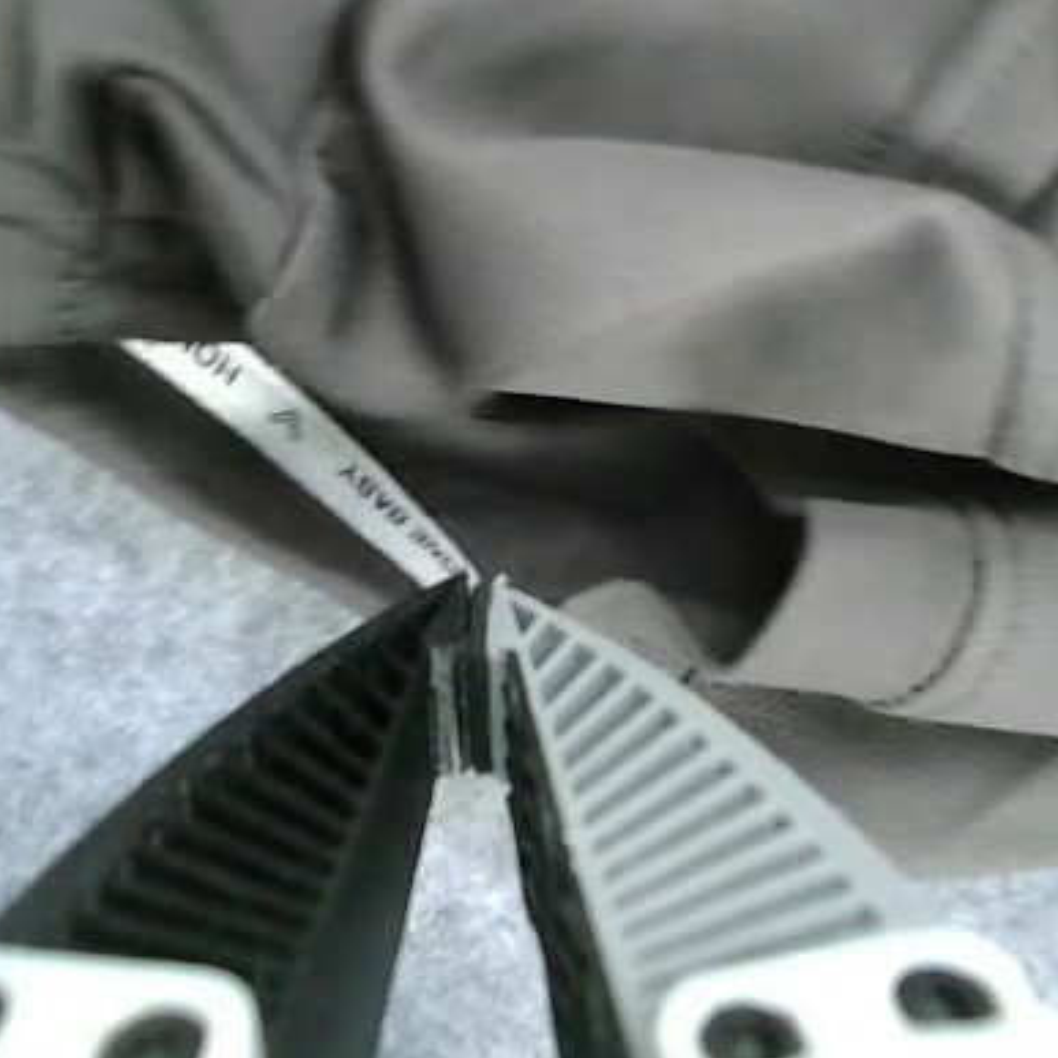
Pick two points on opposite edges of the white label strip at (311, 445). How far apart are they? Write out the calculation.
Physical size ≈ 1.1 cm
Edge pixels: (286, 478), (332, 420)
Size in pixels = √((332 − 286)² + (478 − 420)²) = 74 px
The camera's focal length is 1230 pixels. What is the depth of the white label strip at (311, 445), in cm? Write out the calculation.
Depth = focal length × physical size / size in pixels = 1230 × 1.1 / 74 = 18.3 cm
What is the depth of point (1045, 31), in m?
0.134
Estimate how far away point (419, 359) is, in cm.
12.9
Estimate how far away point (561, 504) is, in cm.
17.0
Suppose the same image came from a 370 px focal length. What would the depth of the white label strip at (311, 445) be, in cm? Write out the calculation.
Depth = focal length × physical size / size in pixels = 370 × 1.1 / 74 = 5.5 cm
